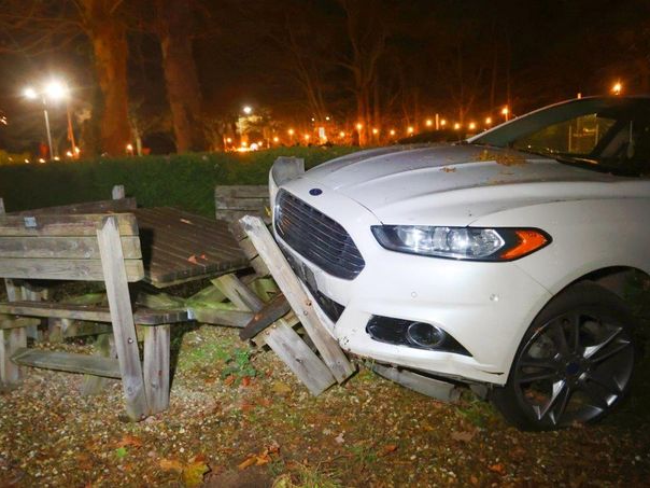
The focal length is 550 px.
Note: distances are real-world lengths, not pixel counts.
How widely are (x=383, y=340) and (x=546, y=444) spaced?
1.10 meters

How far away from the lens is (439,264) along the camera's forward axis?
2.64m

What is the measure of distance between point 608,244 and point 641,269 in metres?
0.36

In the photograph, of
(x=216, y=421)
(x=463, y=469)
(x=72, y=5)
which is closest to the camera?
(x=463, y=469)

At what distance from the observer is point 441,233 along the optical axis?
2.68 m

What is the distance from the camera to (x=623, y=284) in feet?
10.3

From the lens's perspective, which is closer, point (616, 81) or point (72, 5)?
point (72, 5)

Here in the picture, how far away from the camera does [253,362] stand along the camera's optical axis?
13.7 ft

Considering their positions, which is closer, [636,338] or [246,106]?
[636,338]

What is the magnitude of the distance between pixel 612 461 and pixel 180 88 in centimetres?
1478

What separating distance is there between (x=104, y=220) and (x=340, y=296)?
1.42 m

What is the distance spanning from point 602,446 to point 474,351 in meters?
0.99

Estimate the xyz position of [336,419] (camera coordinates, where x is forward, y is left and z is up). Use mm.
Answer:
(3312, -69, -1062)

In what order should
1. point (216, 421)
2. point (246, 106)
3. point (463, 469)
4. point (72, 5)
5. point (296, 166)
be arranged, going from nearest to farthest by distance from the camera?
point (463, 469)
point (216, 421)
point (296, 166)
point (72, 5)
point (246, 106)

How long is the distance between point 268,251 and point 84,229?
3.59 ft

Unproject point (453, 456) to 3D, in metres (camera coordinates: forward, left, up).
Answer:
(2.89, -0.68, -1.13)

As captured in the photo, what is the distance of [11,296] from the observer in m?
4.74

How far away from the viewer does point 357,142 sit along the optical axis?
103ft

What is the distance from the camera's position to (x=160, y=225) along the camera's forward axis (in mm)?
5042

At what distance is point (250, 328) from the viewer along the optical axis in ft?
11.8

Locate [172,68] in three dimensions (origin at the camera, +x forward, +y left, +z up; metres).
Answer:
(15.28, 4.21, 4.85)

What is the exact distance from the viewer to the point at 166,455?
122 inches

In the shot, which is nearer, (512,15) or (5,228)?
(5,228)
